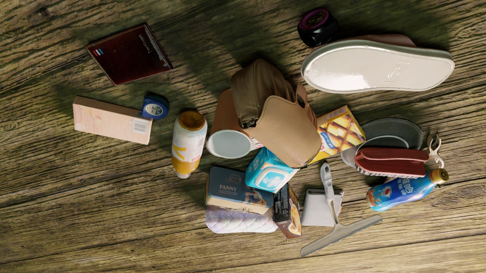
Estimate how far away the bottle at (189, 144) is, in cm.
76.8
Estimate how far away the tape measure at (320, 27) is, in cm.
54.3
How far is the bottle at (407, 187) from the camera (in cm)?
81.7
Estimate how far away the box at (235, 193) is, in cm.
87.1
